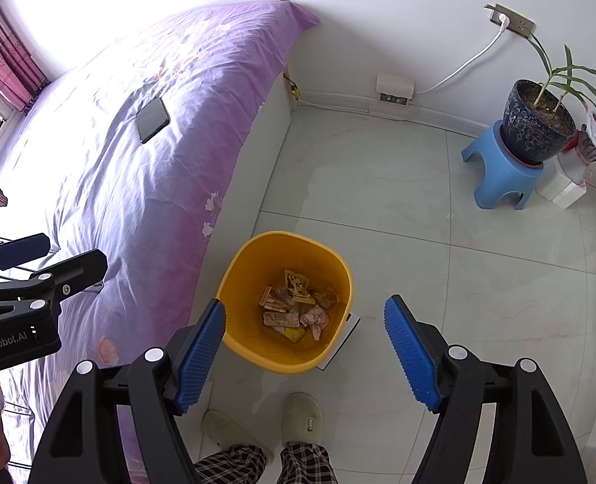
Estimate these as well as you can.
- I need to know which of the spot at pixel [191, 418] and the spot at pixel [165, 223] is farther from the camera.
= spot at pixel [191, 418]
- Q: distance between the spot at pixel [208, 22] and the spot at pixel [165, 223]? I need it in inches. A rough figure will do.
= 27
- Check: the spot at pixel [208, 22] nearer than 38 inches to camera?
= Yes.
- Depth estimate for the spot at pixel [166, 322], please. I need it in inches. A rough figure will do.
= 15
